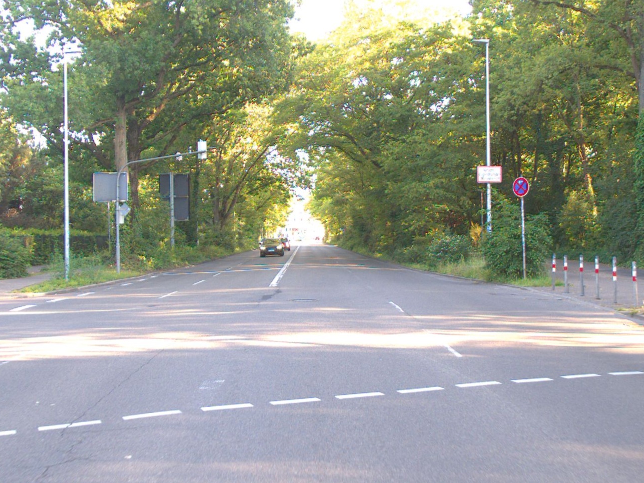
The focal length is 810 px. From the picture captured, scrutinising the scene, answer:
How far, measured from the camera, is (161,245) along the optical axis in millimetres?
46112

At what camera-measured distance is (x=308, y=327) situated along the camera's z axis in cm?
1394

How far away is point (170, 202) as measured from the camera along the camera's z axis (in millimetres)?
49919

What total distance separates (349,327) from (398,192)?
2990 cm

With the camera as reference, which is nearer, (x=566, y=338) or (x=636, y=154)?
(x=566, y=338)

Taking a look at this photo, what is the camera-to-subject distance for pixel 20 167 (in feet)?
199

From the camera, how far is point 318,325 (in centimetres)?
1433

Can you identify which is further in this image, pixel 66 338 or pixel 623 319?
pixel 623 319

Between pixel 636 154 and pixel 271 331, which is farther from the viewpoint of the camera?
pixel 636 154

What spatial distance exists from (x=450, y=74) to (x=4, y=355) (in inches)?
1409

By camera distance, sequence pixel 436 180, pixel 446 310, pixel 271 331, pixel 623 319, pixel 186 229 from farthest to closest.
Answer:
1. pixel 186 229
2. pixel 436 180
3. pixel 446 310
4. pixel 623 319
5. pixel 271 331

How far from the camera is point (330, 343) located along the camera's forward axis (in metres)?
12.1

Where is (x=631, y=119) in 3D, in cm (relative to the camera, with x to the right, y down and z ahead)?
(1454, -547, 3779)

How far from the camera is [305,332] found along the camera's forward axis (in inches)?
531

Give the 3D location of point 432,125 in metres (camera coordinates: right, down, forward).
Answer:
(6.03, -6.05, 44.11)

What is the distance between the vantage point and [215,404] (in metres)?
7.66

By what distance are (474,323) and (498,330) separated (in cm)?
88

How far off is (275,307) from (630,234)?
19419 mm

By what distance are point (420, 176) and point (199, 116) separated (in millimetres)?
12445

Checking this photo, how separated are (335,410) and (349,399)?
581 millimetres

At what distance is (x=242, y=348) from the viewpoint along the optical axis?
38.3ft

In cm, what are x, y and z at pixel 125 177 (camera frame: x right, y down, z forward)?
(-893, -276, 3667)

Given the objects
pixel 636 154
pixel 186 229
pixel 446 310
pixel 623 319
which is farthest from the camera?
pixel 186 229
